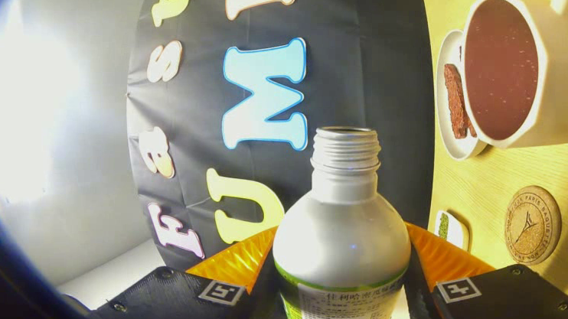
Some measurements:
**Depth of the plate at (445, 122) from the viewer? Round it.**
The estimated depth of the plate at (445, 122) from the camera is 14 inches.

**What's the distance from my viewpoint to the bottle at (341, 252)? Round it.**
Relative to the camera, the bottle at (341, 252) sits at a depth of 4 inches.

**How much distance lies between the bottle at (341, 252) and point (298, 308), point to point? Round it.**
The real-world distance between the bottle at (341, 252) and point (298, 308) is approximately 2 inches.

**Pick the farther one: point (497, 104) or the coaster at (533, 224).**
Between point (497, 104) and the coaster at (533, 224), the one lying at greater depth is the coaster at (533, 224).

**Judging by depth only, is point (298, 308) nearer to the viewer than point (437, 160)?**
yes

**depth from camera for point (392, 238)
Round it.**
The distance from the camera to point (392, 238) comes out to 4 inches.

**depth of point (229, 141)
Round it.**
Point (229, 141) has a depth from the camera of 32 inches.

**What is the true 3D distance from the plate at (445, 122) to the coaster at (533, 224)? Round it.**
Taking depth into account, the plate at (445, 122) and the coaster at (533, 224) are 11 inches apart.

